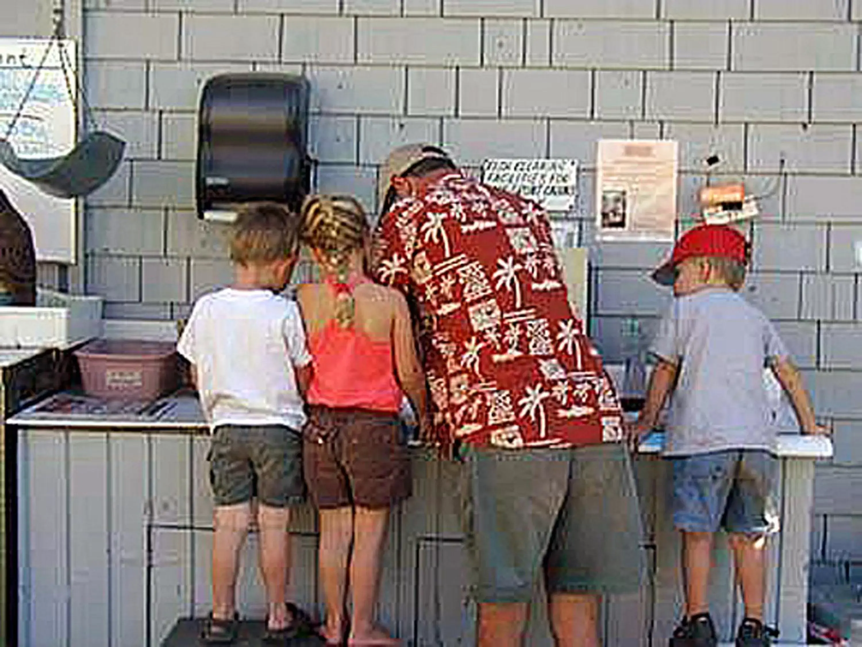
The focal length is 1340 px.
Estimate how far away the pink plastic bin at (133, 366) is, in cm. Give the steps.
Edge pixels: (78, 368), (179, 372)
True size ~ 32.2 cm
Size in the image = sqrt((179 - 78)**2 + (372 - 368)**2) = 101 px
Depth = focal length * true size / size in the image = 1340 * 32.2 / 101 = 427.2 cm
